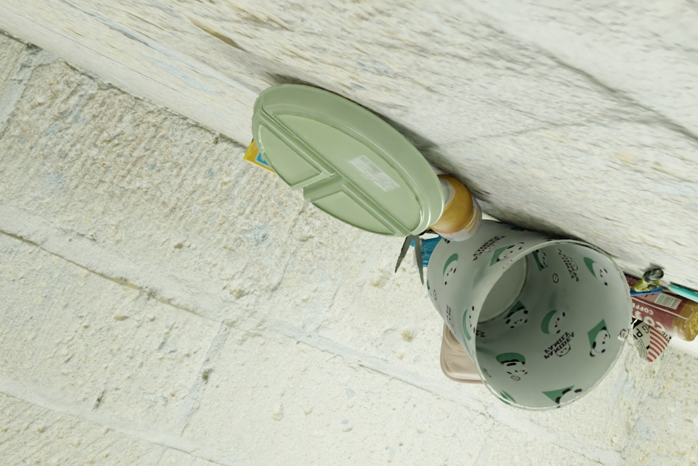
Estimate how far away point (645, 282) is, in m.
0.746
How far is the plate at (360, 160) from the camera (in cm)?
65.3
